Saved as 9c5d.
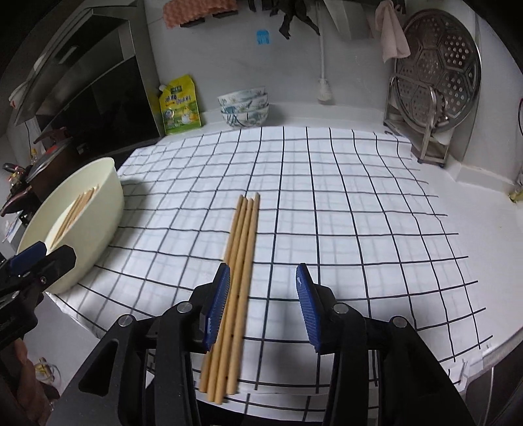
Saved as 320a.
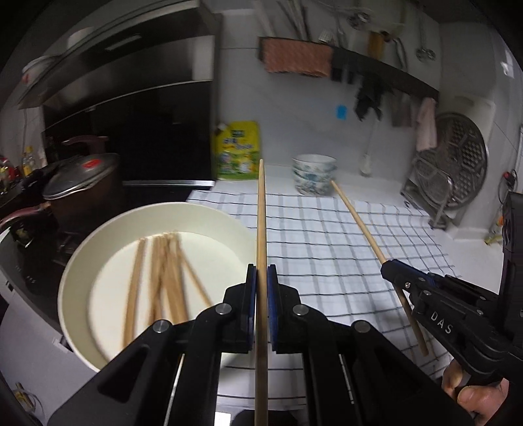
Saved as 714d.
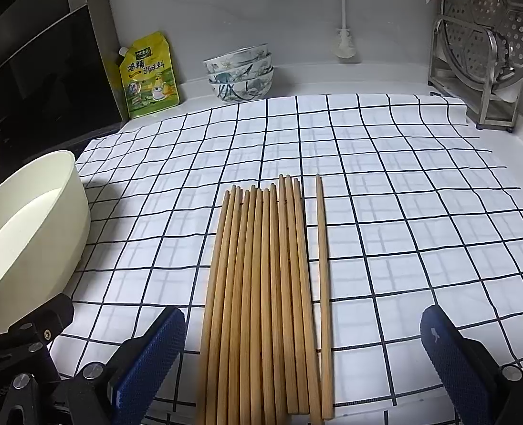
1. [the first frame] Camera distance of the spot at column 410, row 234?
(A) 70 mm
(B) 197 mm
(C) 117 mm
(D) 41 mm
(B)
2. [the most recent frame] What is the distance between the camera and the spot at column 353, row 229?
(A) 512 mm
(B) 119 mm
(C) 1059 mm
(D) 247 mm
(D)
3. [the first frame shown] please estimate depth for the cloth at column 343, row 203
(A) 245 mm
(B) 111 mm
(A)
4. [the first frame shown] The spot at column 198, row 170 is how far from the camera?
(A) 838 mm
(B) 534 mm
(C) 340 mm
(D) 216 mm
(C)
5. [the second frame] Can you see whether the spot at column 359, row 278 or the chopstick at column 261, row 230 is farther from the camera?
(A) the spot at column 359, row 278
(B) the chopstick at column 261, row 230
(A)
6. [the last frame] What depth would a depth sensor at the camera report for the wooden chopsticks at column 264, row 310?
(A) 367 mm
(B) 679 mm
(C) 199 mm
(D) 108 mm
(C)
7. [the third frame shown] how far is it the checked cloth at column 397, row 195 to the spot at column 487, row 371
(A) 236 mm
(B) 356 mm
(A)
